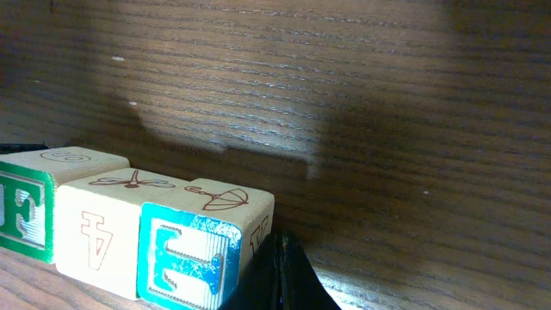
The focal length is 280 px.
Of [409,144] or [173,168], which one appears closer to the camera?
[409,144]

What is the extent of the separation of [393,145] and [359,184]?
1.6 centimetres

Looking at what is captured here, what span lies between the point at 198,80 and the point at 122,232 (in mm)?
55

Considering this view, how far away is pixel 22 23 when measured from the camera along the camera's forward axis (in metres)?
0.12

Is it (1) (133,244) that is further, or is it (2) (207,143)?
(2) (207,143)

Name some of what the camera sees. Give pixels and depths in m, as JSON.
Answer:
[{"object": "cream block", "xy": [95, 226], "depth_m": 0.079}]

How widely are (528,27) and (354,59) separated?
0.142ft

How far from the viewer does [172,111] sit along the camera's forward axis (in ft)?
0.34

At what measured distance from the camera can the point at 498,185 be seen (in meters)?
0.08

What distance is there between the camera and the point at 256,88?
0.09 m

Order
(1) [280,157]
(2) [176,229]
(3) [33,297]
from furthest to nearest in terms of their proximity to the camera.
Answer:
(3) [33,297], (1) [280,157], (2) [176,229]

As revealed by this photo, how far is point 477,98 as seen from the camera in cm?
7.6

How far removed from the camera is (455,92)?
0.08 m

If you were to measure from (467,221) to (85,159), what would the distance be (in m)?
0.13

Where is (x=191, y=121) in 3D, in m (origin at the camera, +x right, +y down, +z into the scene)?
(-0.029, -0.012, 0.101)

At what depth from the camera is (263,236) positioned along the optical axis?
0.09 metres

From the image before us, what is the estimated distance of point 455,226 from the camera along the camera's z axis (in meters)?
0.08

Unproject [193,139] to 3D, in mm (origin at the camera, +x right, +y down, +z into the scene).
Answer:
(-29, -5, 102)
